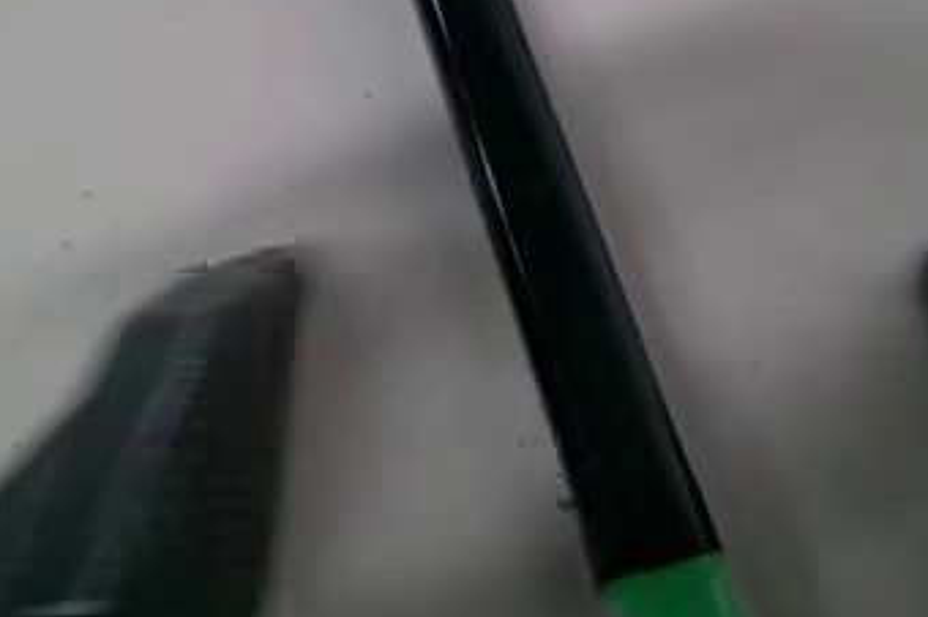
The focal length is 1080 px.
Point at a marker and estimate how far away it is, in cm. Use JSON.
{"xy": [648, 531], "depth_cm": 9.3}
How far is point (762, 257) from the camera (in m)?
0.108
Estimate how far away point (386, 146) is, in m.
0.112
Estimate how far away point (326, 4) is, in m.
0.118
